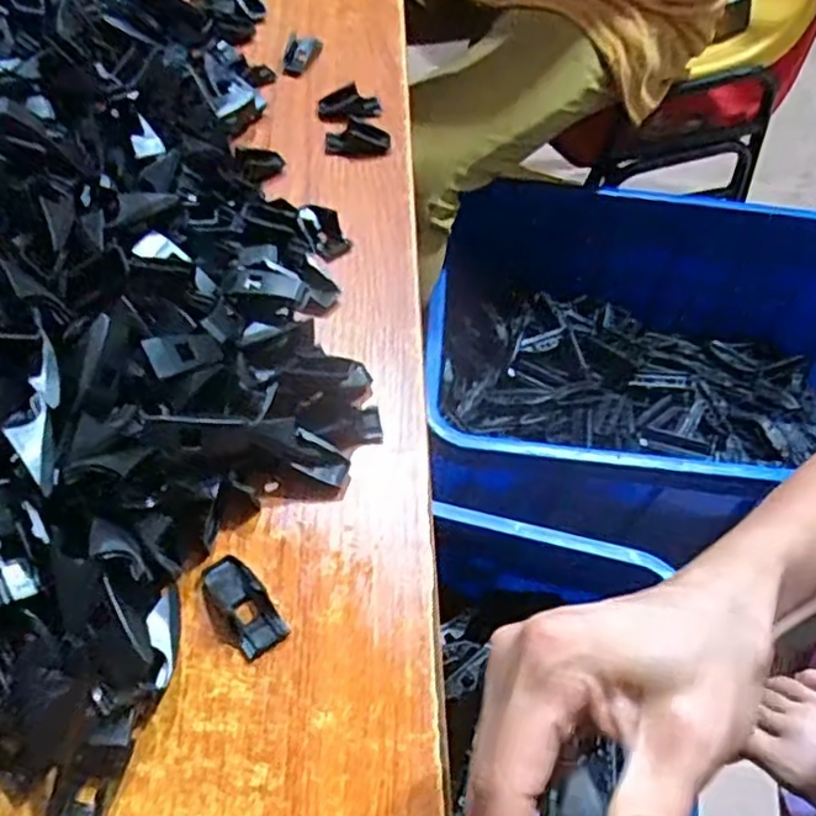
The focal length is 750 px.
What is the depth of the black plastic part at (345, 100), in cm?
50.3
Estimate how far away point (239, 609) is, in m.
0.299
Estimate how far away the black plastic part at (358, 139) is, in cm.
47.9
